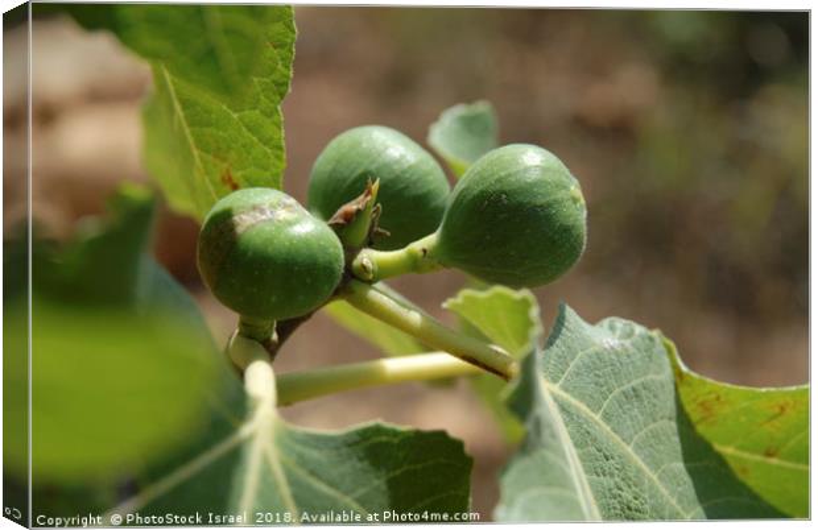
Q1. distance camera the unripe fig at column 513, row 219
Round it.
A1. 35 cm

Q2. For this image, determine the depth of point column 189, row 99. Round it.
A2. 36 cm

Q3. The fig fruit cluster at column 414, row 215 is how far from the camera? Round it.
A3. 37 cm

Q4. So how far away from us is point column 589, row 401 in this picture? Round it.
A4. 36 cm

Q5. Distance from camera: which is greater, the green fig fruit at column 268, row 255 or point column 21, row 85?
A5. point column 21, row 85

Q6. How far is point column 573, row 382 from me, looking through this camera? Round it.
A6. 36 cm

